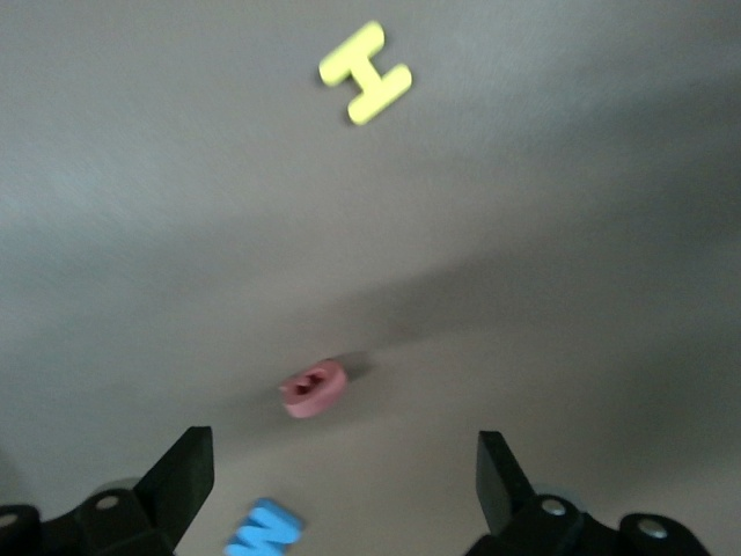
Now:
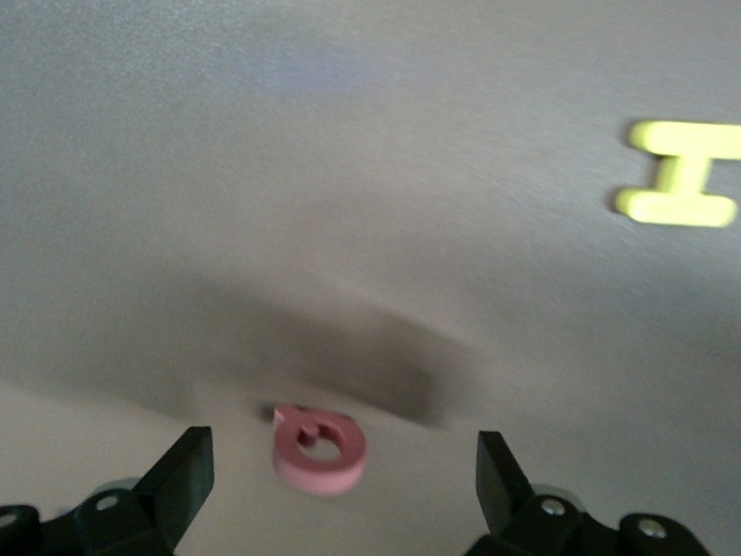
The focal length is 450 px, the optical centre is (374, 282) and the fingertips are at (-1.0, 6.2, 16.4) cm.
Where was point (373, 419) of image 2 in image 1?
[346, 350]
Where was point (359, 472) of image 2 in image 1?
[340, 381]
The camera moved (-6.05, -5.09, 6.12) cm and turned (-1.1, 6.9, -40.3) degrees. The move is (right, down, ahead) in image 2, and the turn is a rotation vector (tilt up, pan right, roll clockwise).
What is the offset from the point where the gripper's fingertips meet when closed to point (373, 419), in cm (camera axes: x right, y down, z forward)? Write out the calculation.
Match in image 1: (346, 350)
Lens distortion: small
Corrected for the turn = (346, 350) rotated by (1.1, -6.9, 40.3) degrees = (260, 290)
Parallax in y = 290 − 419 = -129 px
Pixels from centre = 290 − 282 = 8 px
Depth = (focal length × move down − pixels from centre × move ahead) ÷ parallax = (450 × (-5.09) − 8 × 6.12) ÷ (-129) = (-2290.5 − 48.96) ÷ (-129) = -2339.46 ÷ (-129) = 18.1 cm
Right of the camera = (x − centre x) × depth ÷ focal length = (373 − 374) × 18.1 ÷ 450 = 0.0 cm
Down from the camera = (y − centre y) × depth ÷ focal length = (419 − 282) × 18.1 ÷ 450 = 5.5 cm
Offset = (right, down, depth) − fingertips = (0.0, 5.5, 18.1) − (-1.0, 6.2, 16.4) = (1.0, -0.7, 1.7) cm
Between the fingers? no
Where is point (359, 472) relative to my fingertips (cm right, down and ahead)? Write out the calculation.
Match in image 1: (340, 381)
Lens distortion: small
Corrected for the turn = (340, 381) rotated by (1.1, -6.9, 40.3) degrees = (235, 310)
Parallax in y = 310 − 472 = -162 px
Pixels from centre = 310 − 282 = 28 px
Depth = (focal length × move down − pixels from centre × move ahead) ÷ parallax = (450 × (-5.09) − 28 × 6.12) ÷ (-162) = (-2290.5 − 171.36) ÷ (-162) = -2461.86 ÷ (-162) = 15.2 cm
Right of the camera = (x − centre x) × depth ÷ focal length = (359 − 374) × 15.2 ÷ 450 = -0.5 cm
Down from the camera = (y − centre y) × depth ÷ focal length = (472 − 282) × 15.2 ÷ 450 = 6.4 cm
Offset = (right, down, depth) − fingertips = (-0.5, 6.4, 15.2) − (-1.0, 6.2, 16.4) = (0.5, 0.2, -1.2) cm
Between the fingers? yes
